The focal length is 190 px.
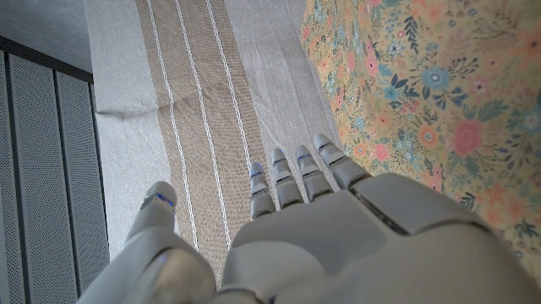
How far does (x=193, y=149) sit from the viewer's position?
607 millimetres

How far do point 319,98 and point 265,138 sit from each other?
0.627ft

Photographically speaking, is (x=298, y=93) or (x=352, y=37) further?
(x=298, y=93)

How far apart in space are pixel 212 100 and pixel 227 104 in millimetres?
55

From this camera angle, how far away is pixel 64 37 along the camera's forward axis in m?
1.102

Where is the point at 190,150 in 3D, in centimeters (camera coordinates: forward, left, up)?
(60.9, 24.5, 1.8)

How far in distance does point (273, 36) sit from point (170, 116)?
1.340ft

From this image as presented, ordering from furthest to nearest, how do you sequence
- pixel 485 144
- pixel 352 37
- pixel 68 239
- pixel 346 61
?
pixel 68 239
pixel 346 61
pixel 352 37
pixel 485 144

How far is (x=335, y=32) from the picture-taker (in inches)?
11.43

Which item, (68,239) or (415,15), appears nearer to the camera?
(415,15)

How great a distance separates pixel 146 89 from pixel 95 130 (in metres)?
1.050

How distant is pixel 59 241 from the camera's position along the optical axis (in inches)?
40.67

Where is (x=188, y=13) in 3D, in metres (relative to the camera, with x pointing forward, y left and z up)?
(0.651, 0.271, 0.454)

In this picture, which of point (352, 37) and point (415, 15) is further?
point (352, 37)

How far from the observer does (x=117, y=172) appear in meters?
0.664

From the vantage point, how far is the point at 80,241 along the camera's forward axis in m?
1.117

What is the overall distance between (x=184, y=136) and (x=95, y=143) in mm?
1176

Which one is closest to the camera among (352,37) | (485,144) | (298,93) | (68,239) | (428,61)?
(485,144)

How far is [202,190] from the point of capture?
1.940ft

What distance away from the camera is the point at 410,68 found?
0.150 m

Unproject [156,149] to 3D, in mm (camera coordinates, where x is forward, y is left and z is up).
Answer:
(634, 369, 21)

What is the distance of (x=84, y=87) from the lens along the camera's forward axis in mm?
1349

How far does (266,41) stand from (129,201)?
666mm
